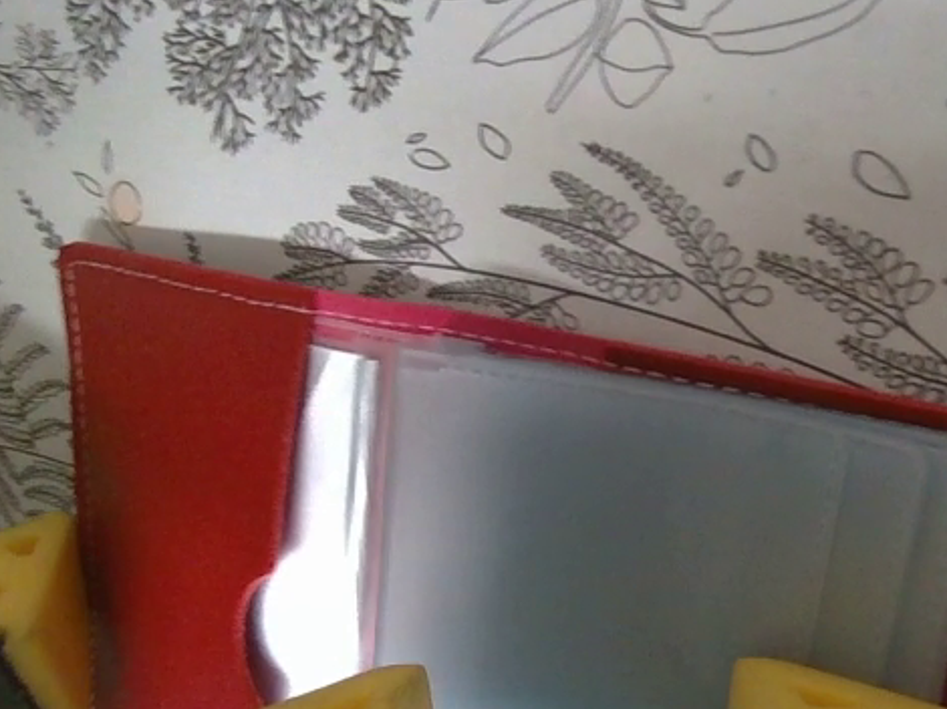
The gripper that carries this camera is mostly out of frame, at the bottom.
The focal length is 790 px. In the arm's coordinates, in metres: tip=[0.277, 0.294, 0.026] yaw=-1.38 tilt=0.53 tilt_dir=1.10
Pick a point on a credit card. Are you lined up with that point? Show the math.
Credit card: at (609, 542)
Going straight down, the gripper lands at: (611, 667)
Error right in the image ≈ 0.000 m
Error up in the image ≈ 0.016 m
Image right, in the arm's axes = (cos(yaw), sin(yaw)) = (cos(-1.38), sin(-1.38)) = (0.190, -0.982)
Image up, in the arm's axes = (-sin(yaw), cos(yaw)) = (0.982, 0.190)
Move = error right × image right + error up × image up = 0.000 × (0.190, -0.982) + 0.016 × (0.982, 0.190) = (0.016, 0.003) m
Goal = tip + move = (0.277, 0.294) + (0.016, 0.003) = (0.293, 0.297) m
Length of the move = √(0.016² + 0.003²) = 0.016 m
Lined up (within 0.02 m)? 0.016 < 0.02, so yes
